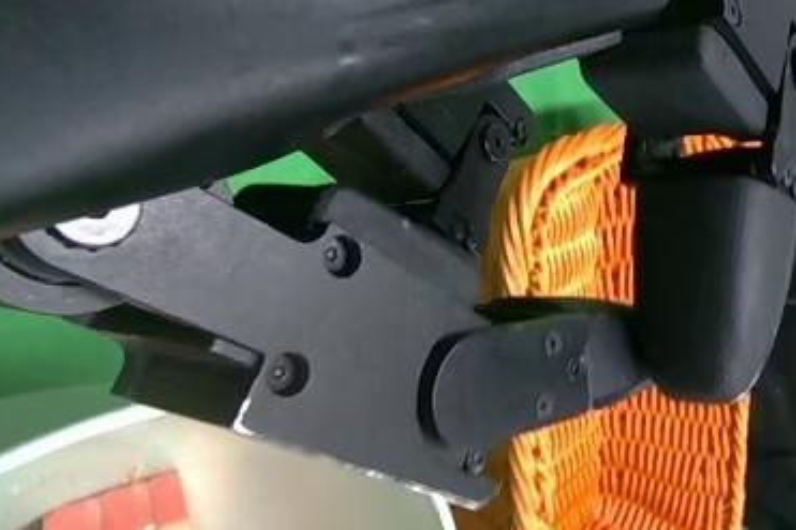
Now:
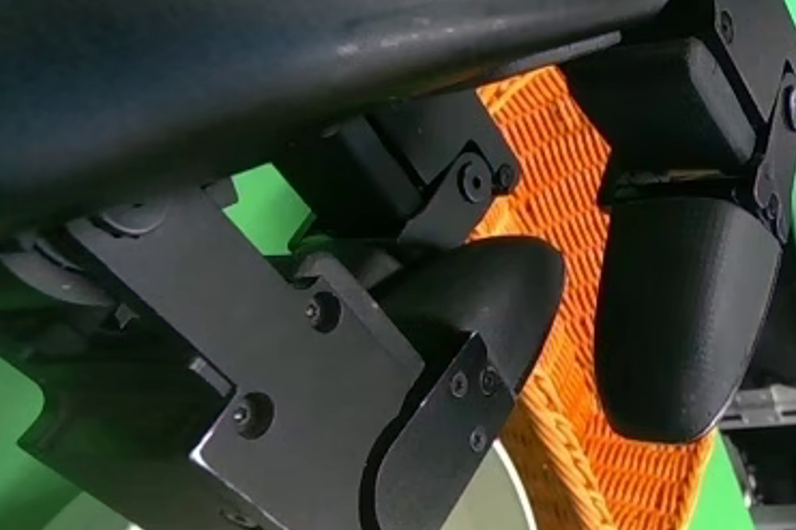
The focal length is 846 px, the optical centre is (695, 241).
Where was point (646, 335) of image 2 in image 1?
moved
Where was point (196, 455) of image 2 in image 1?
on the gripper
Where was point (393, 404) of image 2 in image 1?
on the gripper
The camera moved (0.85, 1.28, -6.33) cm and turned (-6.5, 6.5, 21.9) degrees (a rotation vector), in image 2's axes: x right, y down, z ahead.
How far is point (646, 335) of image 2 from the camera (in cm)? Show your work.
Same point in image 1: it moved, so can't triangulate
Estimated depth ≈ 11.5 cm
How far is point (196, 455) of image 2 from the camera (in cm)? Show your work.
Same point in image 1: it moves with the camera, so can't triangulate
Estimated depth ≈ 6.9 cm
